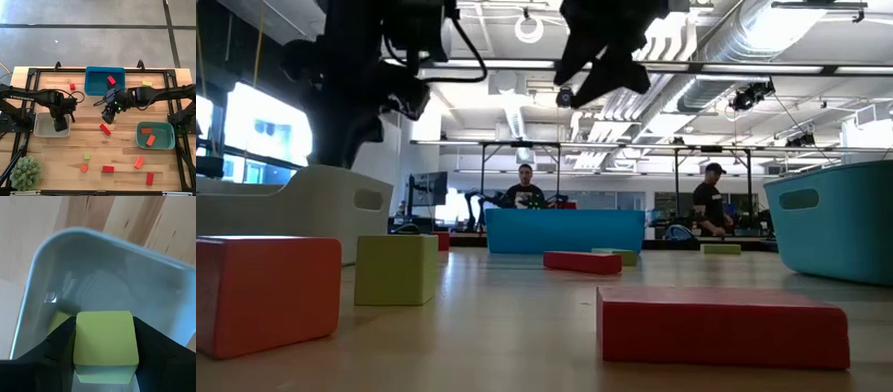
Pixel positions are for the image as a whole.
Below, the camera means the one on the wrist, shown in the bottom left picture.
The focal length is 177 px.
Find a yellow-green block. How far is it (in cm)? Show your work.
Location: (105, 338)
Edges: (74, 347), (137, 347)
Size in pixels = 137 − 74 = 63 px
Actual size ≈ 3.0 cm
Distance = focal length × actual size / size in pixels = 177 × 3.0 / 63 = 8.4 cm
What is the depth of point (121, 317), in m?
0.092
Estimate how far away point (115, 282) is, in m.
0.180
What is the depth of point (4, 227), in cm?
15.0
